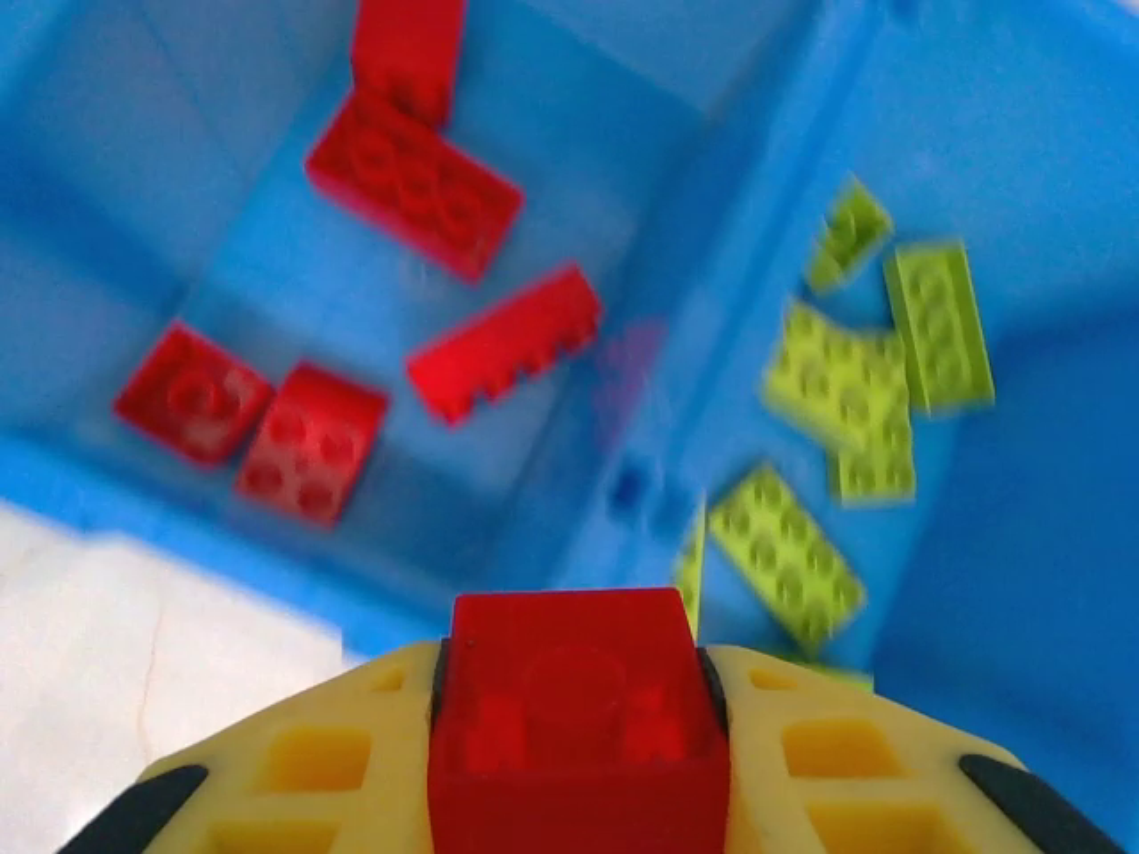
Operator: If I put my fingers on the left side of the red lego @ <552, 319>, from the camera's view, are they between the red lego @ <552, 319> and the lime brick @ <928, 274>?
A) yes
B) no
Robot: B
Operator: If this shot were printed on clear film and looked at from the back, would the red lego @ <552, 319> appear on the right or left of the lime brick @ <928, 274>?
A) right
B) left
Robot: A
